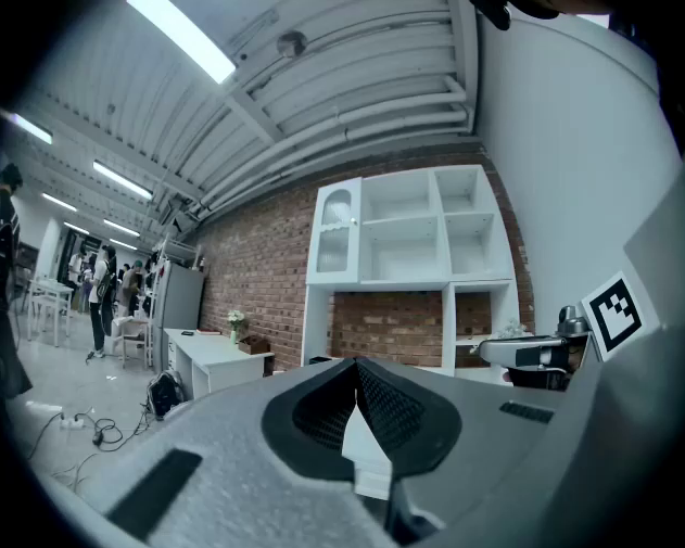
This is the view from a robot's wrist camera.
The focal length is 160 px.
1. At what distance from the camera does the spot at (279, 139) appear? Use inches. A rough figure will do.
54 in
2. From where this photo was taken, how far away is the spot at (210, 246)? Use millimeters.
2213 mm
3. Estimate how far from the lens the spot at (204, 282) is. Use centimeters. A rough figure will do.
202 cm
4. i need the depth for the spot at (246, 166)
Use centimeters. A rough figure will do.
144 cm
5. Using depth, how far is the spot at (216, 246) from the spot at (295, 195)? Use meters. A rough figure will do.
1.52 m
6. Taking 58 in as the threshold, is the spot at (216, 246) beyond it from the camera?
yes
